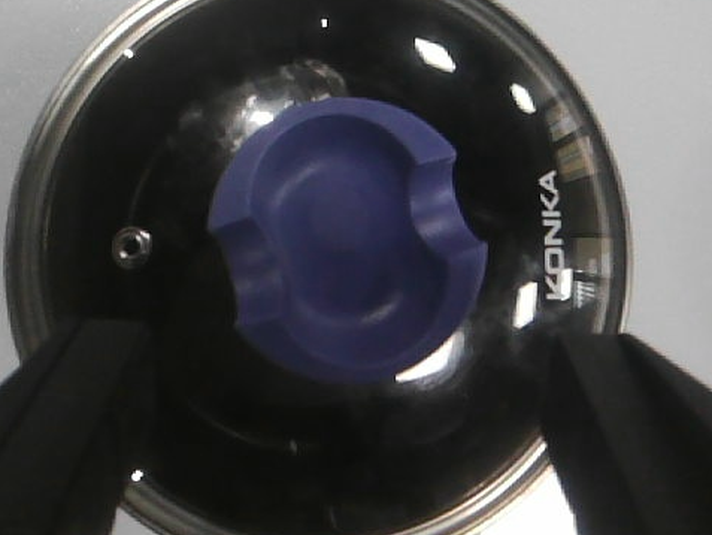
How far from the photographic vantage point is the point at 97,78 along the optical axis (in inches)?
7.92

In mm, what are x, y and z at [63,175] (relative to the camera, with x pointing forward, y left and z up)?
(200, 80, 25)

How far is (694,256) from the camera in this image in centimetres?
31.2

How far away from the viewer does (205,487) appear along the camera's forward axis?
7.82 inches

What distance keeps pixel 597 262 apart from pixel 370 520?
95mm

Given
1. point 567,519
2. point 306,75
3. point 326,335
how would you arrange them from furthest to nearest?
point 567,519, point 306,75, point 326,335

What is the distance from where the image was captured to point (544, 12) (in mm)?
307

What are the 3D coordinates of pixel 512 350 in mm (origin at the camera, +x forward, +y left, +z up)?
(203, -43, -22)

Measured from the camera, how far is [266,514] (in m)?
0.20

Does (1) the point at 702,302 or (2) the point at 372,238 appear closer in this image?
(2) the point at 372,238

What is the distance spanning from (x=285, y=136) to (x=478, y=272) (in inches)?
2.03

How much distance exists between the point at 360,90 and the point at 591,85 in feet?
0.49

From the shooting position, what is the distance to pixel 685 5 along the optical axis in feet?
1.03

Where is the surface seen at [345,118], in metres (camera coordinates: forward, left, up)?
(0.157, 0.002, 0.032)

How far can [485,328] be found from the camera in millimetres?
200

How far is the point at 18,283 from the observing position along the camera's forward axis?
0.19 meters

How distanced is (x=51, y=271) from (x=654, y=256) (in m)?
0.23

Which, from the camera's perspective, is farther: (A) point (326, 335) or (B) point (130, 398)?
(A) point (326, 335)

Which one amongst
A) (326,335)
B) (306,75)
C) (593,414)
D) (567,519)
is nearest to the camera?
(593,414)

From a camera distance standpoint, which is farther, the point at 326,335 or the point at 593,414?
the point at 326,335

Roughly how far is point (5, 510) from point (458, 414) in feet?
0.47

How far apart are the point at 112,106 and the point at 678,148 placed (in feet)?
0.77

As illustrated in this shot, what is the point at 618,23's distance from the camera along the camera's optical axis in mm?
311
